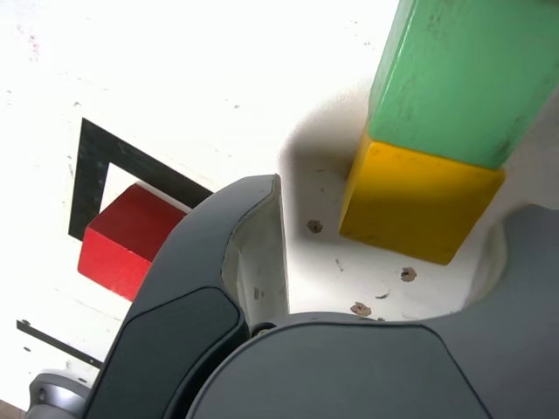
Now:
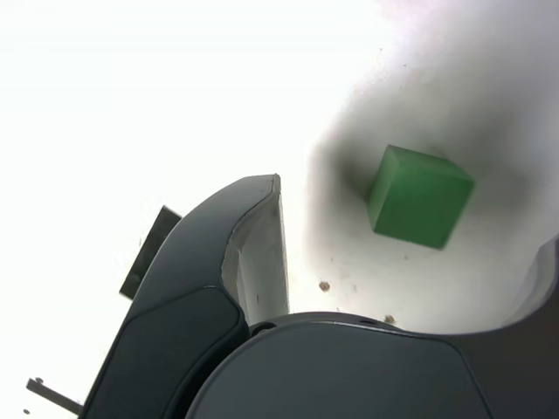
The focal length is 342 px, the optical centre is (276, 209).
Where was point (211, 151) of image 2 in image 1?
[123, 23]
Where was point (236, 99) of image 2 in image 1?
out of view
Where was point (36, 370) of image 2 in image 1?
[19, 313]
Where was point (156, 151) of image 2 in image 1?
[49, 31]
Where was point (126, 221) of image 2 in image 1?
[46, 143]
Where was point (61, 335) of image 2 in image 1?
[28, 280]
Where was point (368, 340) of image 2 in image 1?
on the gripper
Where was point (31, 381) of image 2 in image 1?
[18, 322]
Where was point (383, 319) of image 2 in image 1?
[399, 273]
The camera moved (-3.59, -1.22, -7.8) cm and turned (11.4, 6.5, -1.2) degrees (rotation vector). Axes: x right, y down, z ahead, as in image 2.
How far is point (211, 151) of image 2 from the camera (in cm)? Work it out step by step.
Same point in image 1: (123, 23)
Lens distortion: small
Without the rotation = (123, 23) rotated by (-11.4, -6.5, 1.2) degrees = (93, 93)
Shift in x = 93 - 211 = -118 px
Pixels from centre = 93 - 276 = -183 px
Depth = (focal length * move right - pixels from centre * move ahead) / shift = (342 * (-3.59) - (-183) * (-7.8)) / (-118) = (-1227.78 - 1427.4) / (-118) = -2655.18 / (-118) = 22.5 cm
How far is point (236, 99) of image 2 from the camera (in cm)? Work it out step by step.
Same point in image 1: out of view, so can't triangulate
Depth ~ 20.6 cm
